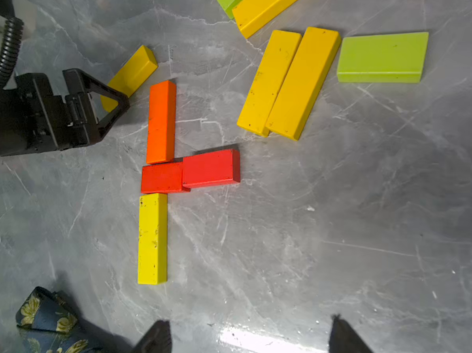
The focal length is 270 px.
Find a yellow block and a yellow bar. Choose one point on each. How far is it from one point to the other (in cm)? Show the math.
Yellow block: pixel (313, 60), depth ≈ 22.7 cm
Yellow bar: pixel (284, 40), depth ≈ 24.2 cm
Difference in the image plane ≈ 3.2 cm
Depth difference = 24.2 − 22.7 = 1.5 cm
Distance = √(difference in the image plane² + depth difference²) = √(3.2² + 1.5²) = 3.5 cm
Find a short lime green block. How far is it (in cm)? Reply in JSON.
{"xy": [378, 58], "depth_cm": 20.4}
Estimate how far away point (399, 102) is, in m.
0.205
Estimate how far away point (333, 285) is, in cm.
20.9
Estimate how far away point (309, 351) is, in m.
0.211
